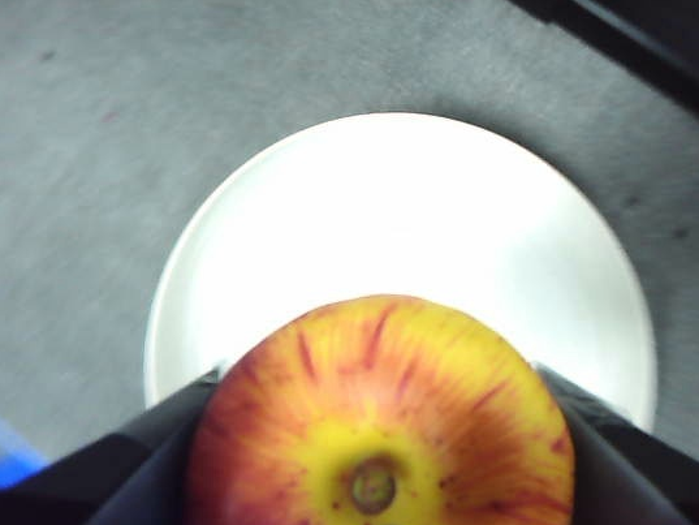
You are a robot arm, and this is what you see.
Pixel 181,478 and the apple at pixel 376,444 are 3.8 centimeters apart.
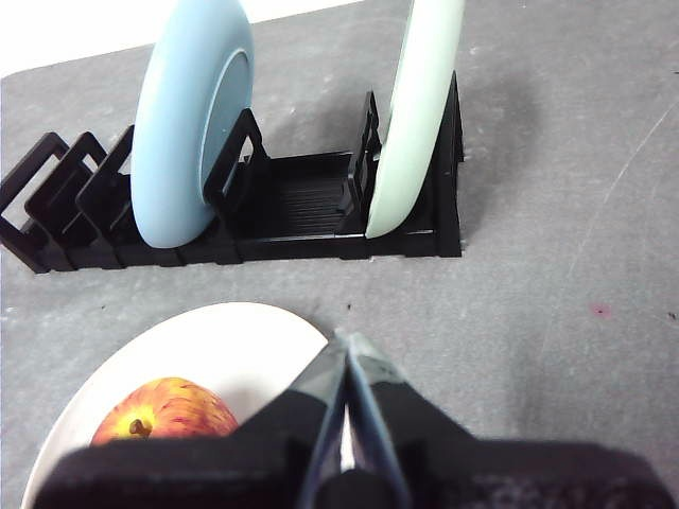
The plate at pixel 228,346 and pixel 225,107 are 17.2 centimeters apart.
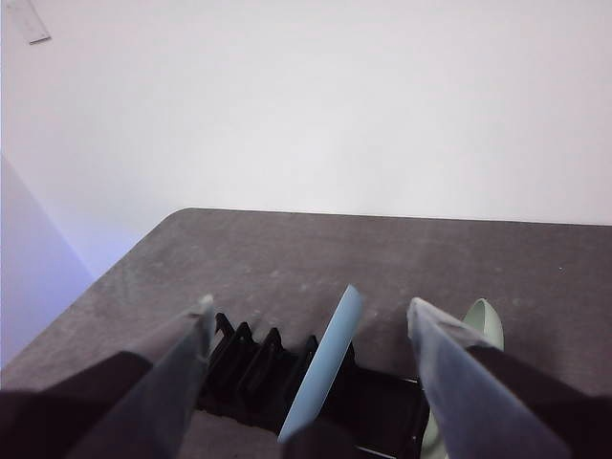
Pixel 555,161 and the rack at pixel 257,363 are 55.3 centimeters apart.
